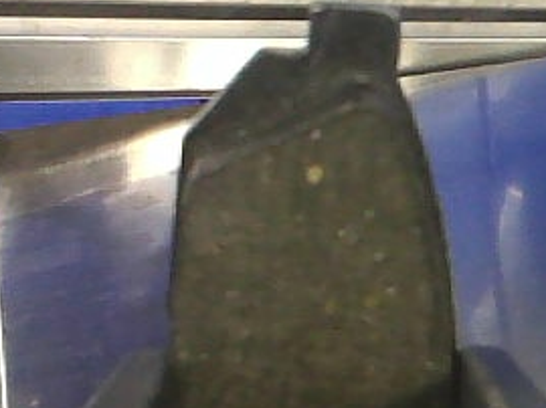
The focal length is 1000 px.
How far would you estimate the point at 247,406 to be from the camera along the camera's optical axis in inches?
4.47

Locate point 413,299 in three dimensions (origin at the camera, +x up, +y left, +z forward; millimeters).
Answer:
(-11, -16, 111)

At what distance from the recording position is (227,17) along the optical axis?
719mm

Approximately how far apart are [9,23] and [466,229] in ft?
1.028

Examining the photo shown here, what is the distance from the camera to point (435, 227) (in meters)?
0.110

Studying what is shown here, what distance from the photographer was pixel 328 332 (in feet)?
0.367

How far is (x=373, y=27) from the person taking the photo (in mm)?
114

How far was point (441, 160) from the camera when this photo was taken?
24.83 inches

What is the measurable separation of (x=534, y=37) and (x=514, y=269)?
283 millimetres

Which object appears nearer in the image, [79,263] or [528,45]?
[79,263]

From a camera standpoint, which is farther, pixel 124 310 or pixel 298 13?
pixel 298 13

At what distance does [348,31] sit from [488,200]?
19.75 inches

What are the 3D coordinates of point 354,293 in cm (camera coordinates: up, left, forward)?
(-1.0, -0.9, 11.1)

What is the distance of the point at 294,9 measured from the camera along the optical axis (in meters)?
0.725

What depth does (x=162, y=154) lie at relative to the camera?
63.1 cm

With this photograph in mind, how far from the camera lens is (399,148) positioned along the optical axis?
10.8 centimetres

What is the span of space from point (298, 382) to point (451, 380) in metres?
0.017

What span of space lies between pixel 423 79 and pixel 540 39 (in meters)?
0.115

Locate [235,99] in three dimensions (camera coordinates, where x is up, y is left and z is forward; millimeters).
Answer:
(12, 4, 114)

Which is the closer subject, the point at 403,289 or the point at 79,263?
the point at 403,289

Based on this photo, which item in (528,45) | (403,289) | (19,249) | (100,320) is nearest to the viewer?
(403,289)

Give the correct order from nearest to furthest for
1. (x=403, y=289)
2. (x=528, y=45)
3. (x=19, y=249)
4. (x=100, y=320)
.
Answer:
(x=403, y=289)
(x=100, y=320)
(x=19, y=249)
(x=528, y=45)

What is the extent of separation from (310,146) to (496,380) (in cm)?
3.2
